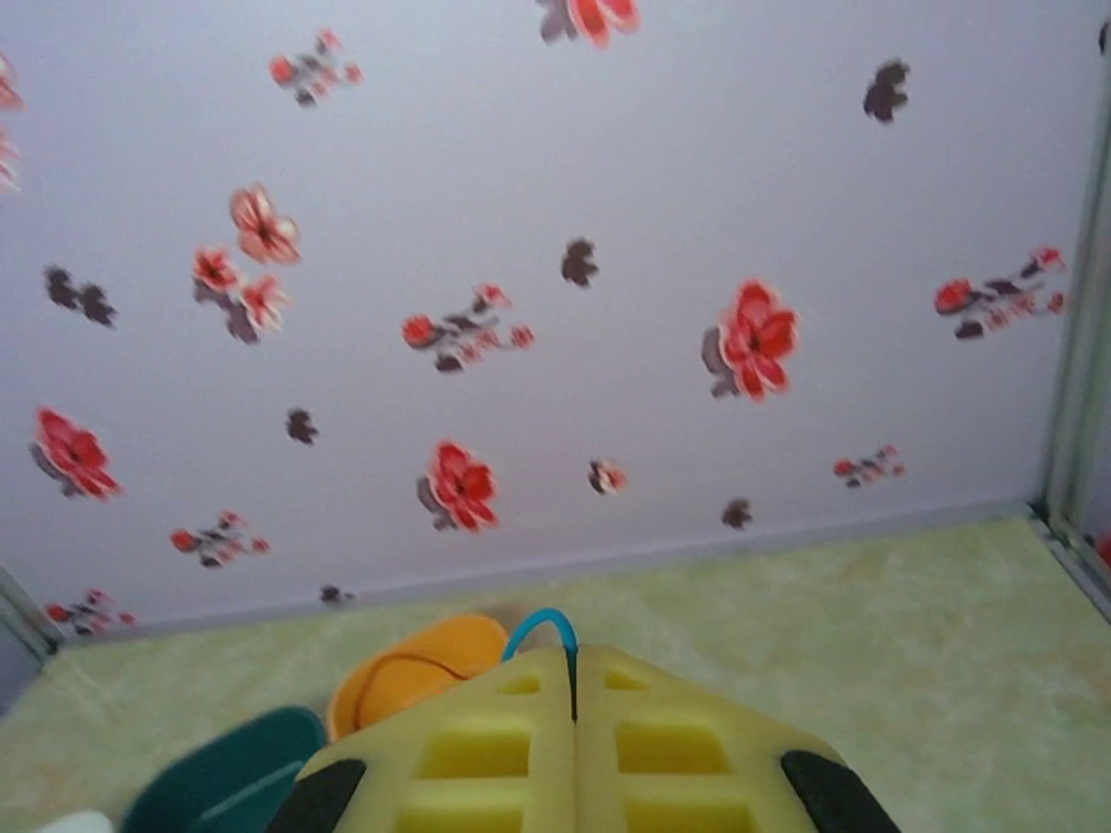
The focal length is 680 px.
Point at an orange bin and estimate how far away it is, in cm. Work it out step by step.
Pixel: (457, 649)
Opposite edges: (326, 710), (502, 627)
Span in pixels = sqrt((502 - 326)^2 + (710 - 627)^2) = 195 px
Physical span ≈ 16.3 cm
Distance from the camera = focal length * physical span / span in pixels = 680 * 16.3 / 195 = 56.8 cm
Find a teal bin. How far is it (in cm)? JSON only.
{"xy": [230, 785], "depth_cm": 58.1}
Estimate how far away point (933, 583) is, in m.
0.61
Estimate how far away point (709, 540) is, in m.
0.74
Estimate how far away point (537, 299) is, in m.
0.61
